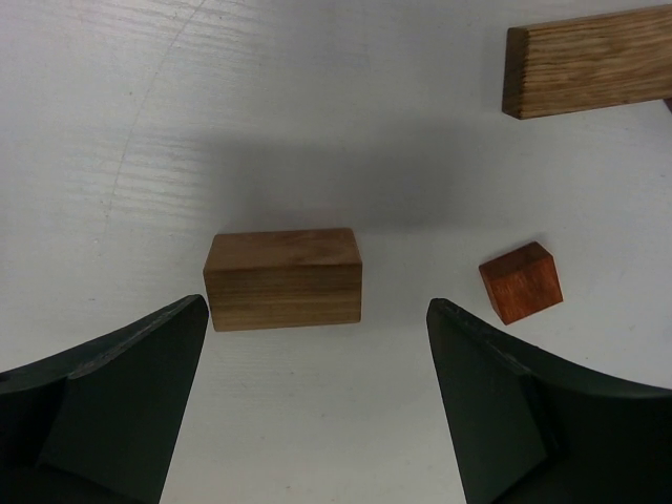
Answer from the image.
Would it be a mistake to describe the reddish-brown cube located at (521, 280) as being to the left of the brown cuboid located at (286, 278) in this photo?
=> yes
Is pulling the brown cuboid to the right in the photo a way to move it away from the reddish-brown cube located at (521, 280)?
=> no
